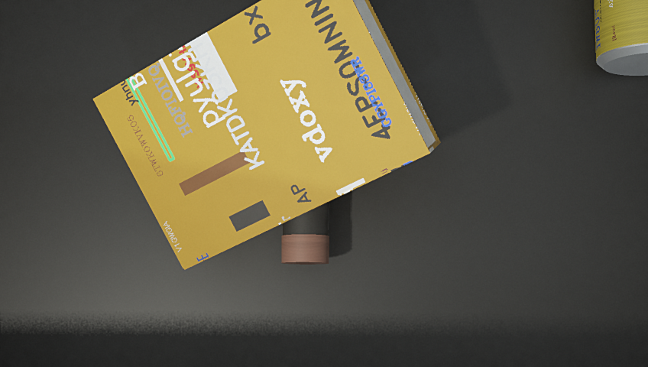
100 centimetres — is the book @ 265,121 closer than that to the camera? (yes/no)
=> Yes.
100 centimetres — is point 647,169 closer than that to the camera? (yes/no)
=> Yes.
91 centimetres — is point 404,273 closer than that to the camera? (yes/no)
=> Yes.
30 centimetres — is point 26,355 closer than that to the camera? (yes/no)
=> No.
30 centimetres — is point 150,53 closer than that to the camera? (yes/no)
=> No.
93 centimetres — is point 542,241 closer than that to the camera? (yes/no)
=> Yes.
